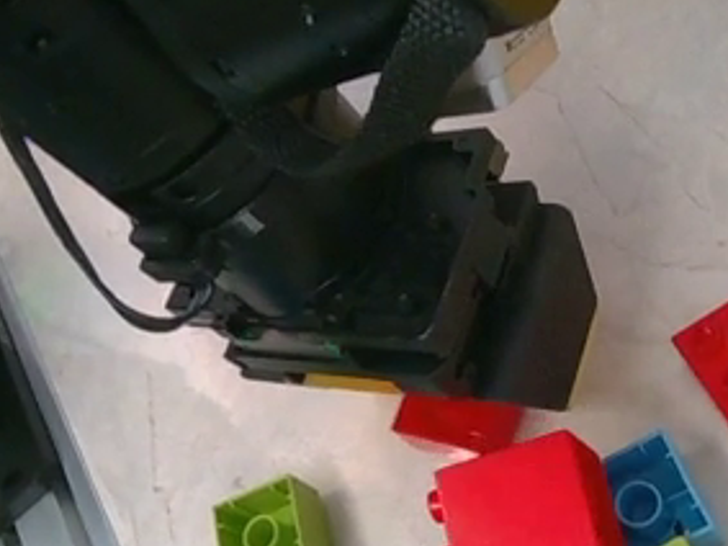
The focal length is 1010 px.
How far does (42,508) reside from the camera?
1.334ft

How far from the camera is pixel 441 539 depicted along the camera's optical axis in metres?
0.318

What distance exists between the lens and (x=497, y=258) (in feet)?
0.808

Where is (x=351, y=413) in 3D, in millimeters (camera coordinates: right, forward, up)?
(-4, 357, -50)

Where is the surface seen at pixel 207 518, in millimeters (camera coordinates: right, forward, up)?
(-57, 364, -90)

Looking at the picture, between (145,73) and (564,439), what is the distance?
137mm

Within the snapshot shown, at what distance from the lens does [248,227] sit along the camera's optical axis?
22.7 cm

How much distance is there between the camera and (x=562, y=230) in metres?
0.274

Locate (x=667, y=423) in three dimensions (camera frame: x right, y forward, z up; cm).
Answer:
(9.2, 30.2, -4.6)

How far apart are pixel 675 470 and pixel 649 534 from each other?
0.019 metres

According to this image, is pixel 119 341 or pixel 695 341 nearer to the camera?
pixel 695 341

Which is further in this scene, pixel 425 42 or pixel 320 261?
pixel 320 261

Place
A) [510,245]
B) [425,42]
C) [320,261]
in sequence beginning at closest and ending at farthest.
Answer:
[425,42] → [320,261] → [510,245]

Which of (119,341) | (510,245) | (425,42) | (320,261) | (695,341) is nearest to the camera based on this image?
(425,42)

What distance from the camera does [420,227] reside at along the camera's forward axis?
9.61 inches

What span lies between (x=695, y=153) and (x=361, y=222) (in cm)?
15.3

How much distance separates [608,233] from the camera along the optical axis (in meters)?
0.344

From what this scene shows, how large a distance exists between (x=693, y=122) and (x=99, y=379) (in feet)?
0.837

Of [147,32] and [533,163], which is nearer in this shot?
[147,32]

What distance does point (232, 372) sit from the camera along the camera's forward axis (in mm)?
392

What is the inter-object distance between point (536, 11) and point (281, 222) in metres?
0.084

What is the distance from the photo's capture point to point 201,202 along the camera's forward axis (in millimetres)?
220
